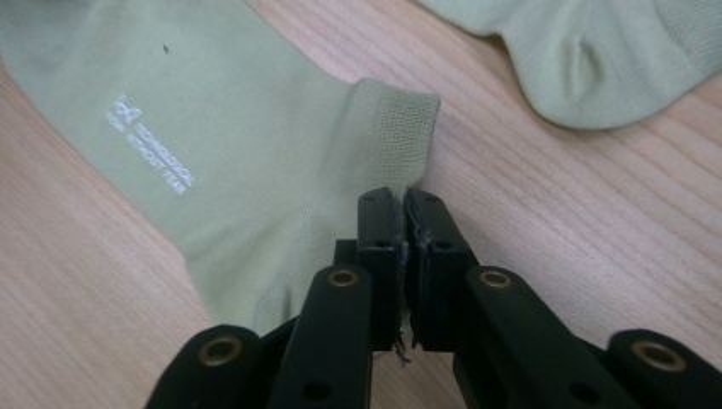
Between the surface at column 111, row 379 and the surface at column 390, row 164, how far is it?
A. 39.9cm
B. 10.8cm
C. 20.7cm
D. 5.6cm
B
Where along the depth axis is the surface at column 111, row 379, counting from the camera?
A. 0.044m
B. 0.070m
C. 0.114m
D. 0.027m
C
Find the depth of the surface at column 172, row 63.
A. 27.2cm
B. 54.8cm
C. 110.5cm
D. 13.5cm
D
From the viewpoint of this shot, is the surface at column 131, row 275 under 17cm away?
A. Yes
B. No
A
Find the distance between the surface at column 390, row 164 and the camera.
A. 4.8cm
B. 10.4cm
B
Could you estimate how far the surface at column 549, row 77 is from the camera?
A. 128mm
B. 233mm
A
